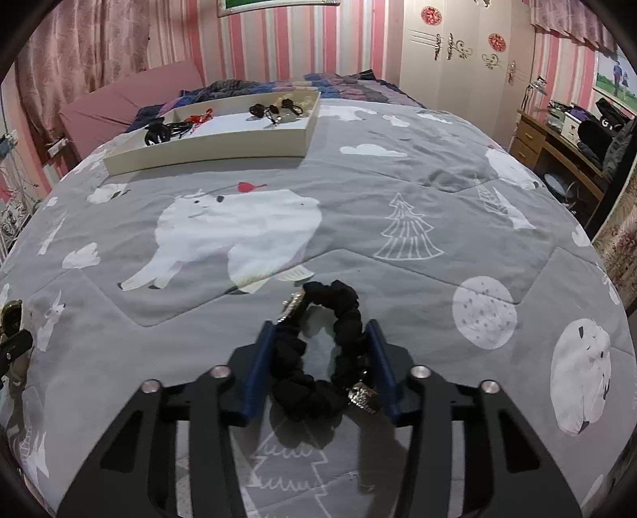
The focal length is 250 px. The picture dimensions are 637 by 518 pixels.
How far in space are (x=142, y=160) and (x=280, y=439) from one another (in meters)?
0.360

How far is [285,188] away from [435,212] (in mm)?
136

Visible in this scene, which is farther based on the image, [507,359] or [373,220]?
[373,220]

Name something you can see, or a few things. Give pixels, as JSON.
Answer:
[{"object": "desk", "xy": [557, 135]}, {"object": "black scrunchie bracelet", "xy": [318, 358]}]

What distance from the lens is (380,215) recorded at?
19.1 centimetres

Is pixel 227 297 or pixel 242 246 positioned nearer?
pixel 227 297

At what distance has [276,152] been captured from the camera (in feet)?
0.833

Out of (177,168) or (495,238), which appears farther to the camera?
(177,168)

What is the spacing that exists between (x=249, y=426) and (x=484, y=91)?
2.973 meters

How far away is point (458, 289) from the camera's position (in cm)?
14.4

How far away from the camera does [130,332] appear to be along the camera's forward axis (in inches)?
4.73

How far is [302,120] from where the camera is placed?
35.1 cm

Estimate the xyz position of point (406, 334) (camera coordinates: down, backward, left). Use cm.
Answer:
(4.0, -12.6, -4.8)

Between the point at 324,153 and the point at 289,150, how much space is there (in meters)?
0.041

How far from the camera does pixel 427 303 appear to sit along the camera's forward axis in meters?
0.138

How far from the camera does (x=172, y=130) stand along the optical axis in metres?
0.345

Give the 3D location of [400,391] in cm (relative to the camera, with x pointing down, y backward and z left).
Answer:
(4.2, -6.8, -2.6)

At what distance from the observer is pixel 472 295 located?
0.141 meters
